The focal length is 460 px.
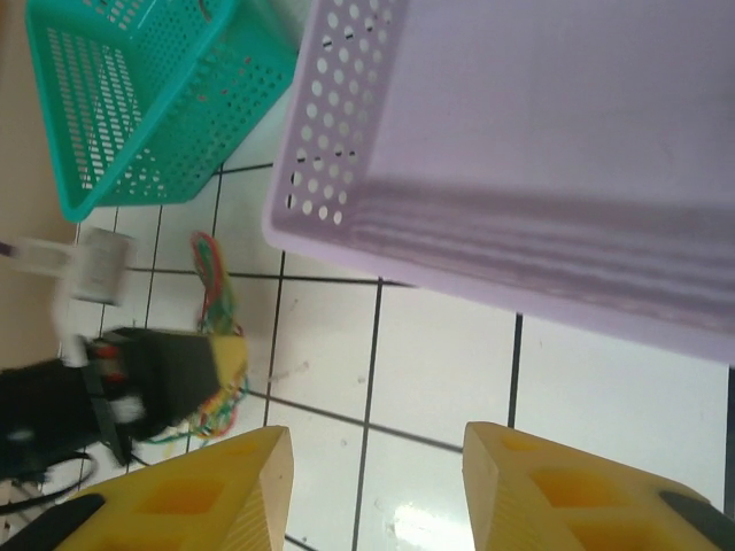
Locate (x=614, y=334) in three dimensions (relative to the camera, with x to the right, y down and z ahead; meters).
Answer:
(0.091, 0.020, 0.165)

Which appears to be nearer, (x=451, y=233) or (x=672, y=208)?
(x=672, y=208)

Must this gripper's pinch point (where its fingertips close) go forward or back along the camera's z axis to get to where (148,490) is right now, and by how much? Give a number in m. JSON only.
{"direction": "back", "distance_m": 0.027}

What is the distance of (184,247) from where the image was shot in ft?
1.530

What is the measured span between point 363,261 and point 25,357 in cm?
63.9

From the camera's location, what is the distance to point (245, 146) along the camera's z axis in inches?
16.88

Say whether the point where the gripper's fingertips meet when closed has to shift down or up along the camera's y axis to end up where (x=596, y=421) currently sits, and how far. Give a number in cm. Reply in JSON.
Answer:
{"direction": "down", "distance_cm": 4.0}

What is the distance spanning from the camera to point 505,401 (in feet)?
0.868

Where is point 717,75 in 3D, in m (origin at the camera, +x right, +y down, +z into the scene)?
(0.172, -0.101, 0.221)

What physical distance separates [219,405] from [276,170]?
0.587 feet

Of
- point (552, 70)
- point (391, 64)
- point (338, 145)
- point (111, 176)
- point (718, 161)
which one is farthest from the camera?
point (111, 176)

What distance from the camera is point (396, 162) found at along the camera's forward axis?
12.76 inches

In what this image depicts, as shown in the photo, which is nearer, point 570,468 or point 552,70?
point 570,468

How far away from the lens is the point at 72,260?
0.249 metres

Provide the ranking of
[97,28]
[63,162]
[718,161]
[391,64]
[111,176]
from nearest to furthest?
1. [718,161]
2. [391,64]
3. [111,176]
4. [63,162]
5. [97,28]

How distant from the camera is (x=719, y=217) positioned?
0.214 m

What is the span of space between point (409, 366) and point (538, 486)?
0.783 ft

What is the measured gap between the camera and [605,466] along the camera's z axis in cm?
7.0

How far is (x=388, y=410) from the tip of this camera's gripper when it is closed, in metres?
0.222

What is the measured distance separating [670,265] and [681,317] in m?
0.026

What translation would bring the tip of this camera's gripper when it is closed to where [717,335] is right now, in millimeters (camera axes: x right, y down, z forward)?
(112, -16, 54)

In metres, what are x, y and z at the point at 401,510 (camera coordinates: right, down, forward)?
(0.022, 0.150, 0.294)

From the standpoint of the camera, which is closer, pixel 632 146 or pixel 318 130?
pixel 632 146

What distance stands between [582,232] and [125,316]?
48.4 centimetres

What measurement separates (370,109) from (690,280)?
224 mm

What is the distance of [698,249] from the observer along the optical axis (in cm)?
21.8

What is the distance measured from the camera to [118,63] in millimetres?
551
